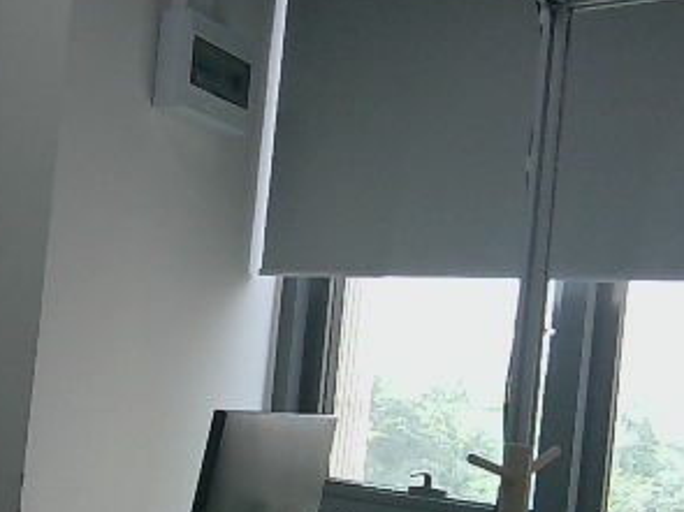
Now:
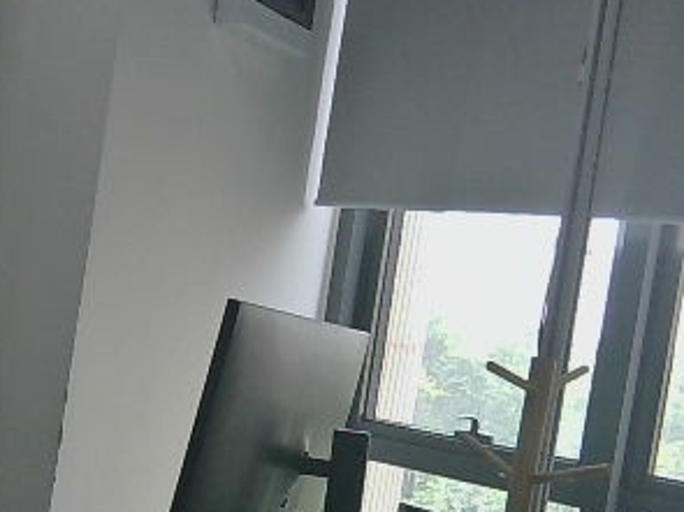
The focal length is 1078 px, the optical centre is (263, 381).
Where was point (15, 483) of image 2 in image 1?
out of view
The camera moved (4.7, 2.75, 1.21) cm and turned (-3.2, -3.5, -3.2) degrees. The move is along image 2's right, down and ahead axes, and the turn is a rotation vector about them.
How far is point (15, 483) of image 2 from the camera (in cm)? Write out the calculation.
In image 1: out of view, so can't triangulate
Estimated depth: about 232.1 cm
